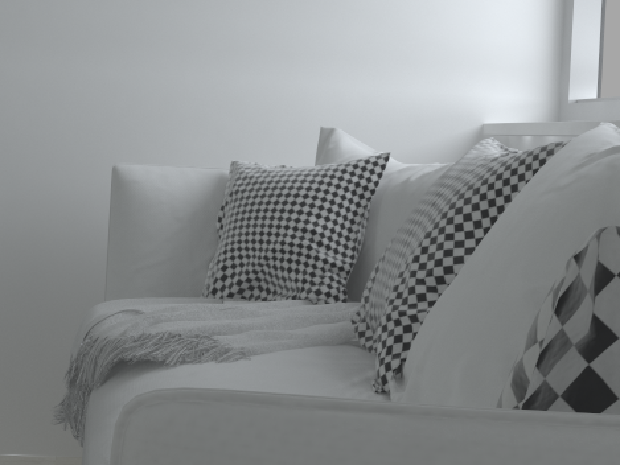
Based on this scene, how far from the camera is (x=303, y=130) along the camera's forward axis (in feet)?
10.1

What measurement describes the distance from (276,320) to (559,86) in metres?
1.35

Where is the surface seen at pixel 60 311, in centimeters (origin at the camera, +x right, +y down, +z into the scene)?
(-64, 20, 302)

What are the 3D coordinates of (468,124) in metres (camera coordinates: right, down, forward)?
(0.43, -0.29, 3.16)

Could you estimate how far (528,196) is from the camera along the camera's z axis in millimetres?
1684

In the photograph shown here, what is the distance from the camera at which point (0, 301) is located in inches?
118

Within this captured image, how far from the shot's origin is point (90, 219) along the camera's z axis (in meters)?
3.01

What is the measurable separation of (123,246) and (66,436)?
600 millimetres

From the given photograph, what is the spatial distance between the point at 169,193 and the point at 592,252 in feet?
7.91

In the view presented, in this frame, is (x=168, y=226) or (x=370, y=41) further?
(x=370, y=41)

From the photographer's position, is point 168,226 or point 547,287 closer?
point 547,287

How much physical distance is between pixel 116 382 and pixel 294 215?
0.65 m

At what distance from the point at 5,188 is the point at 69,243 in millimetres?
215

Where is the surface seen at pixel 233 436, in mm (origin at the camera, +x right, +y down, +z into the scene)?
(-21, 54, 320)

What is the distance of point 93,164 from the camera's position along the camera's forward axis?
300 centimetres

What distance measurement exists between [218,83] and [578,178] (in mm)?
1604

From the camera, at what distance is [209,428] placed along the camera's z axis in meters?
0.32

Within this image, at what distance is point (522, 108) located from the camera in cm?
318

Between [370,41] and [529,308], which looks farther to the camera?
[370,41]

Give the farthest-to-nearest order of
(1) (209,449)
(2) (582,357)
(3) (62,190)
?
1. (3) (62,190)
2. (2) (582,357)
3. (1) (209,449)

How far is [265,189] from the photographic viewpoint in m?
2.61

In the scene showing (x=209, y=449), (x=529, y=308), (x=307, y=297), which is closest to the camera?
(x=209, y=449)

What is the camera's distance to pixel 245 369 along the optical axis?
1951mm
